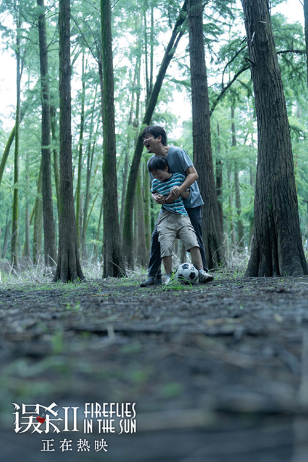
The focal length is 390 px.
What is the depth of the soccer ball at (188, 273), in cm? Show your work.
Edges: (175, 273), (198, 273)
Physical size: about 28.2 cm
Size in pixels = 198 - 175 = 23 px
Distance = focal length * physical size / size in pixels = 390 * 28.2 / 23 = 478.2 cm
